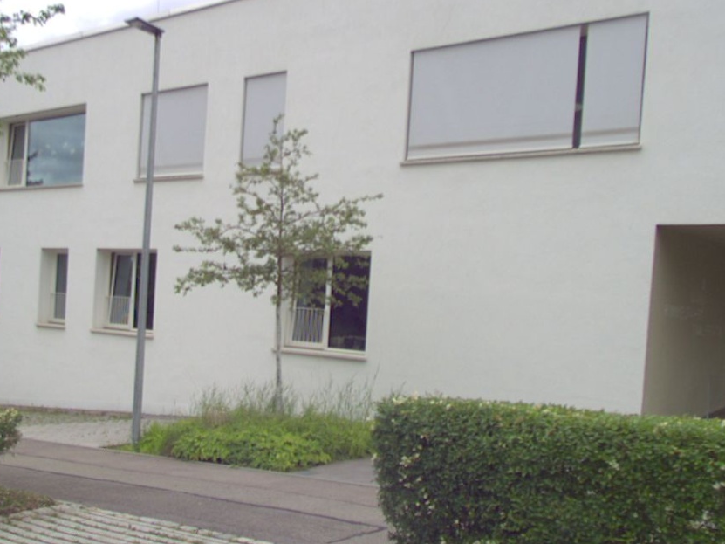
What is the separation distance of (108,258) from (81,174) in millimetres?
2057

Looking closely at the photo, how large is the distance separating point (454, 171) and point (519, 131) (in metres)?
1.19

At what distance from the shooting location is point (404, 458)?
11365 mm

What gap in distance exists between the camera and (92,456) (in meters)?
11.2

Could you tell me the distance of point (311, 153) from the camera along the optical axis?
16.4 meters

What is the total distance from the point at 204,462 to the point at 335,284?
3.84 meters

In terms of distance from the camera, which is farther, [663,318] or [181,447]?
[663,318]

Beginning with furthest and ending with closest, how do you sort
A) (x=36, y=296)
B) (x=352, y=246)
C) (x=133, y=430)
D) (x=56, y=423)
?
(x=36, y=296) → (x=56, y=423) → (x=133, y=430) → (x=352, y=246)

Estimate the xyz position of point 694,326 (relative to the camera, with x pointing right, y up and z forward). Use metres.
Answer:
(5.29, -0.88, 14.96)

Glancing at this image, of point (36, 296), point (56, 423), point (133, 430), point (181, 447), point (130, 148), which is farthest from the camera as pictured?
point (36, 296)

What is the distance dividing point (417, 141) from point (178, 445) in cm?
677

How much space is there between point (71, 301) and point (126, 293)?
1294mm

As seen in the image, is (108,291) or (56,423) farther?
(108,291)

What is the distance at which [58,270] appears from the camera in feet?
70.3

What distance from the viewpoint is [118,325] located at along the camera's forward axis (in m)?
19.6

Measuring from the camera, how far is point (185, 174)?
18.3 m

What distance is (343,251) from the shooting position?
13298 mm

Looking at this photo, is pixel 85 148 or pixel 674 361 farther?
pixel 85 148

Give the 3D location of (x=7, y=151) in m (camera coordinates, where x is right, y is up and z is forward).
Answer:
(-9.63, 3.19, 22.74)

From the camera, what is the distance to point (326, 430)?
1150cm

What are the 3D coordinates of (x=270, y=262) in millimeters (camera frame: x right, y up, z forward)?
(-1526, 157, 14281)

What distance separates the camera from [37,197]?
69.1ft

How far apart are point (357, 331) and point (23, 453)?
20.8 feet
